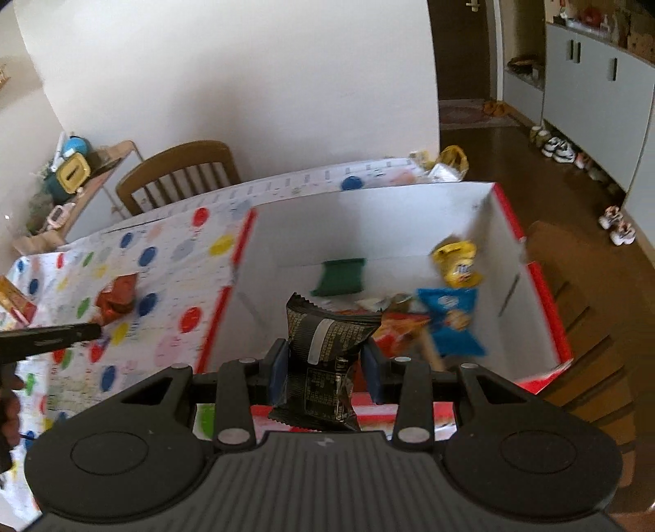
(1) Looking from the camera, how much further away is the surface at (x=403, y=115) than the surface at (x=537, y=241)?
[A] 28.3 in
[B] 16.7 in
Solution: A
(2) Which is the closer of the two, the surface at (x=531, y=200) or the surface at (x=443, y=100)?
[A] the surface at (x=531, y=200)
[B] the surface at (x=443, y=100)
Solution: A
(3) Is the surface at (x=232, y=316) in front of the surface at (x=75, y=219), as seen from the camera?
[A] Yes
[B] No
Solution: A
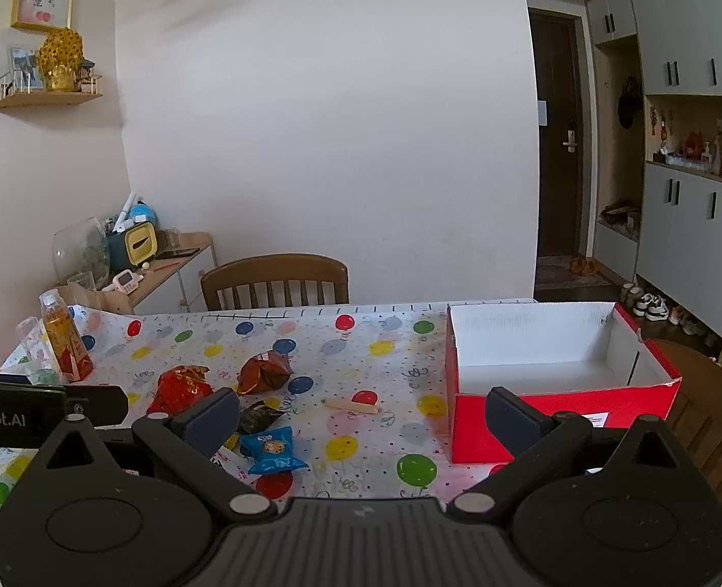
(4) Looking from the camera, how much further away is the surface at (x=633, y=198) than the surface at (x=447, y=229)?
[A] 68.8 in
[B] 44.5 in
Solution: B
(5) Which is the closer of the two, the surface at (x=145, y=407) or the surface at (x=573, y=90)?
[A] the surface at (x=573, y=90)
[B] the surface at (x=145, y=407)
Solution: B
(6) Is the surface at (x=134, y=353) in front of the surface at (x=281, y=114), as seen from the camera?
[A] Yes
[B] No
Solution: A
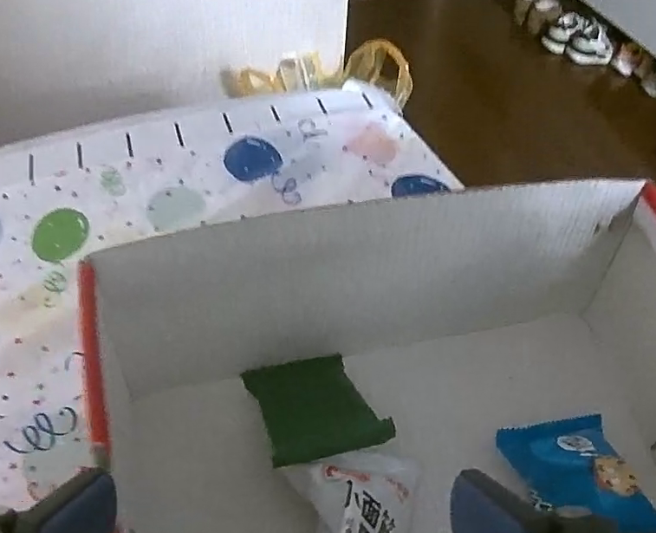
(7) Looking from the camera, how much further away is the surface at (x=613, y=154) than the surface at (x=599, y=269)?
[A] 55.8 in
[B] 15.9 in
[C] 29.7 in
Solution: A
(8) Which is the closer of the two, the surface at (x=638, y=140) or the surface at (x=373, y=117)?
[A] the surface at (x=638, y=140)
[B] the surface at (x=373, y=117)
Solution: B
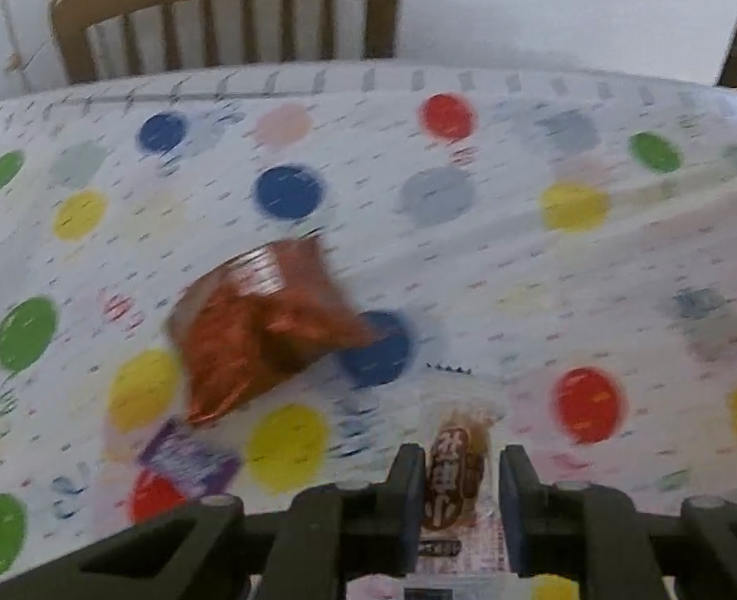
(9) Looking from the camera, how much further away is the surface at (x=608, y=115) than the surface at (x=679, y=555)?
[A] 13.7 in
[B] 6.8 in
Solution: A
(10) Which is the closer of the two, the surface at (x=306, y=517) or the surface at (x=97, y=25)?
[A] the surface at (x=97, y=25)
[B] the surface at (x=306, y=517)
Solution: B
